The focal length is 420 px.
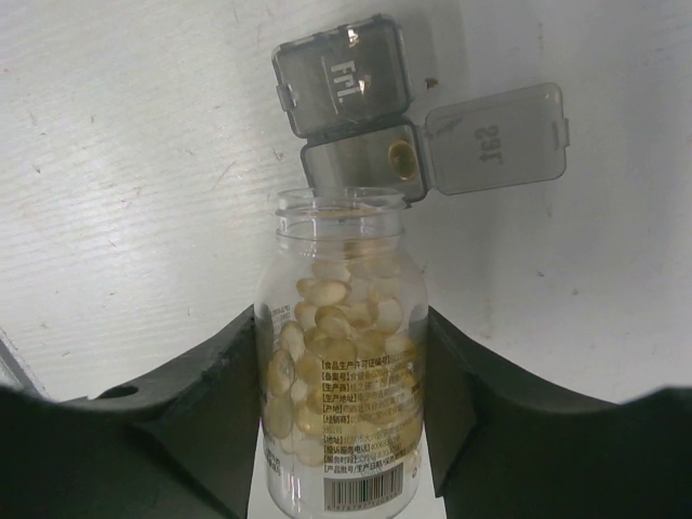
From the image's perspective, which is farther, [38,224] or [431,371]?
[38,224]

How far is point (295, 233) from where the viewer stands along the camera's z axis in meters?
0.11

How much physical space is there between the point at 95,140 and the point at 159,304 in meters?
0.07

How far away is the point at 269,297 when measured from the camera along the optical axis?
0.376 ft

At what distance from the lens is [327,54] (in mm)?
123

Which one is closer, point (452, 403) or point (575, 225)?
point (452, 403)

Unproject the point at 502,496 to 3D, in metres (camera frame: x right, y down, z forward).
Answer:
(0.026, 0.040, 0.071)

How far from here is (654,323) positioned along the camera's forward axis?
0.17 meters

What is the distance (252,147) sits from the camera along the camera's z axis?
16.0 centimetres

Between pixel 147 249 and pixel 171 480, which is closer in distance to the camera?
pixel 171 480

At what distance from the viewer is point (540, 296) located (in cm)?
17.2

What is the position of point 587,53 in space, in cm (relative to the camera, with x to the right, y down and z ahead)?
(7.8, -6.8, 13.5)

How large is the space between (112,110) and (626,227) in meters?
0.20

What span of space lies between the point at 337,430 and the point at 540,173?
0.09 metres

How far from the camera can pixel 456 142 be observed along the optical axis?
129 millimetres

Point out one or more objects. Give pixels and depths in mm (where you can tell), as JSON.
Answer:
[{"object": "gray container", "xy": [337, 78], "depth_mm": 125}, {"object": "clear pill bottle", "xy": [341, 378]}, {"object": "yellow pill", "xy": [402, 161], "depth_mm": 134}]

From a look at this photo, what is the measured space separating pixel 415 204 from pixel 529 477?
11.4 cm

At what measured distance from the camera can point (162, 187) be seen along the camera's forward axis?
17.1cm
